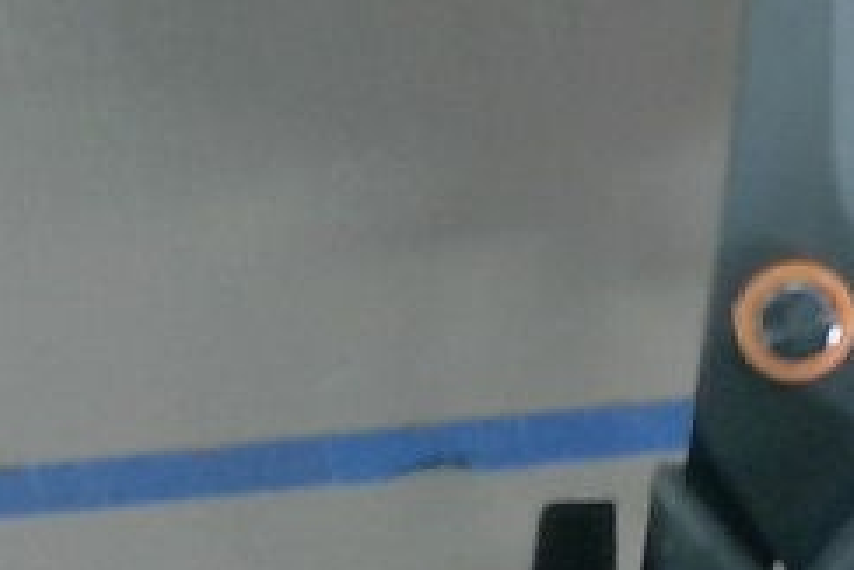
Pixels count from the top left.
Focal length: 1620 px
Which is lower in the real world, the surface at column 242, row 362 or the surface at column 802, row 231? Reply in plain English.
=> It's the surface at column 242, row 362.
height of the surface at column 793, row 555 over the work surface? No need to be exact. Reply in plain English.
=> Its height is 0.15 m.
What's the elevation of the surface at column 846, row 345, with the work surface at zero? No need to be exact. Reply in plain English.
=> It's 0.14 m up.
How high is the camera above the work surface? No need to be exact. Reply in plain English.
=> The camera is at 0.29 m.
